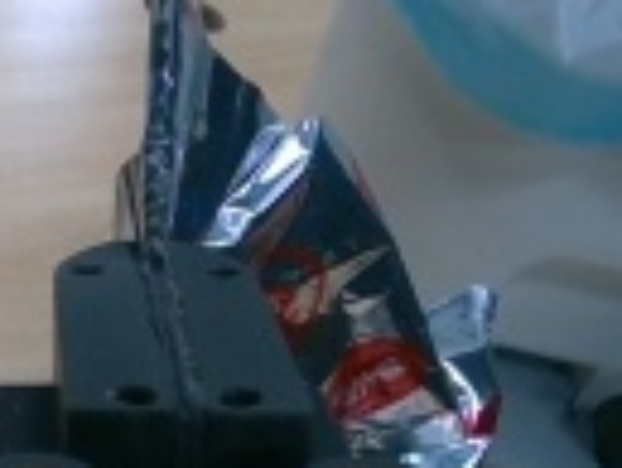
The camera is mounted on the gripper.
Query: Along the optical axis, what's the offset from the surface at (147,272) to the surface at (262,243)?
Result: around 1.4 inches
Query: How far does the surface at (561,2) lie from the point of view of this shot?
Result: around 11.6 inches
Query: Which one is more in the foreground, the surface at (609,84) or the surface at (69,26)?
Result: the surface at (609,84)
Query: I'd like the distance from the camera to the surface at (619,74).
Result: around 11.5 inches
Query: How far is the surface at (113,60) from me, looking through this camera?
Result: around 20.9 inches
